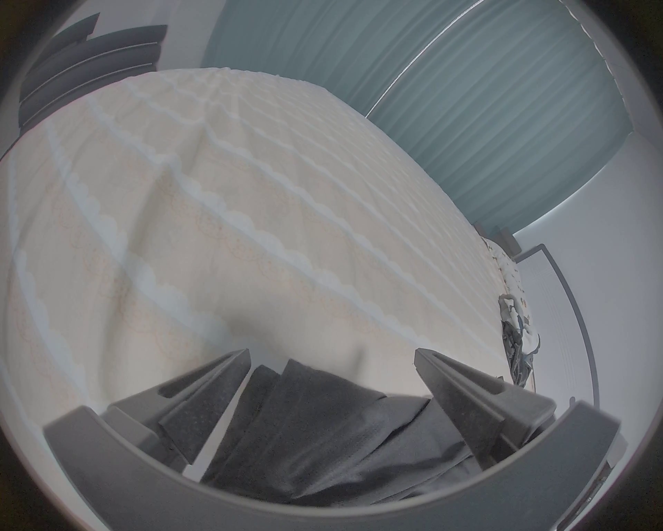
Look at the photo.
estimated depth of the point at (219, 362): 2.7 inches
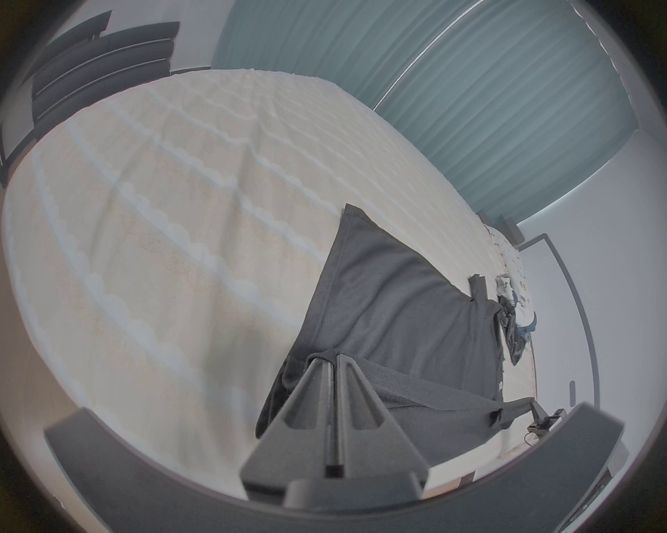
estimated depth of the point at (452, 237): 19.0 inches
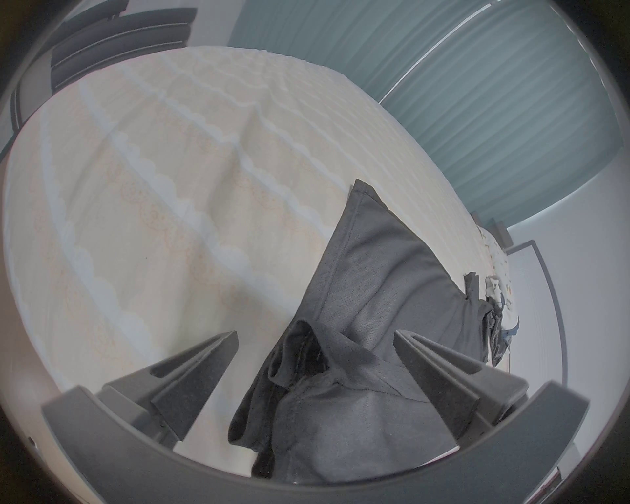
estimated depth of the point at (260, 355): 3.6 inches
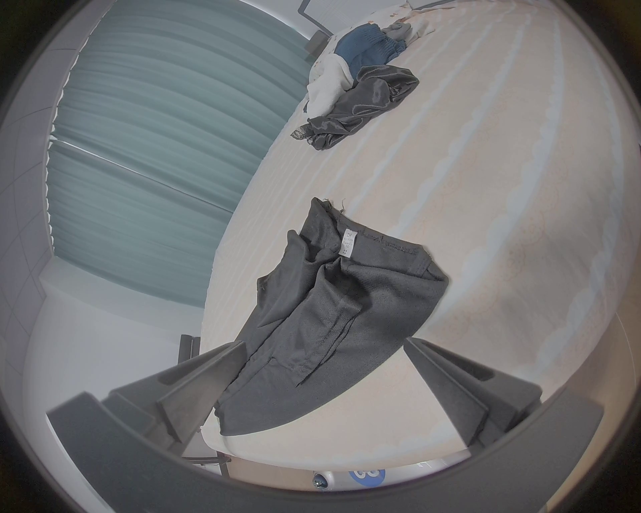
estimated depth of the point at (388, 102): 8.0 inches
